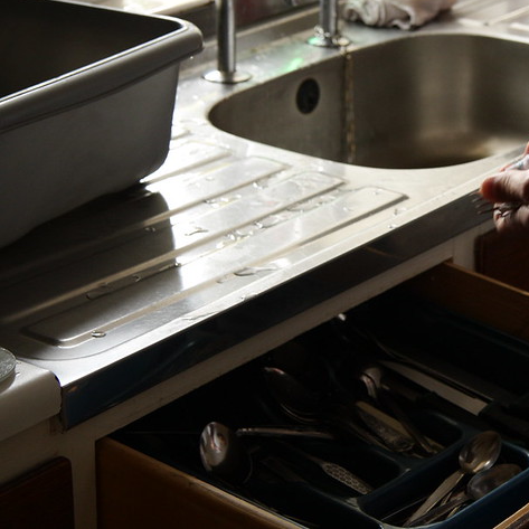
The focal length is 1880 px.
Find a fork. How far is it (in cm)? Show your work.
Position in the image: (492, 206)
Opposite edges: (472, 201), (517, 209)
Apparent span = sqrt((517 - 472)^2 + (209 - 201)^2) = 46 px
Actual span ≈ 4.6 cm
Depth = focal length * actual span / apparent span = 1880 * 4.6 / 46 = 188.0 cm
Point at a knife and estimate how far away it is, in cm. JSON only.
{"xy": [516, 402], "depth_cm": 184.7}
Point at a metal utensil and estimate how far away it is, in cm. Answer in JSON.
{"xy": [493, 415], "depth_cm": 183.6}
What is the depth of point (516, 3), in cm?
276.0
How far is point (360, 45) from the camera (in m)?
2.551
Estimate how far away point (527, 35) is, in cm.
258.6
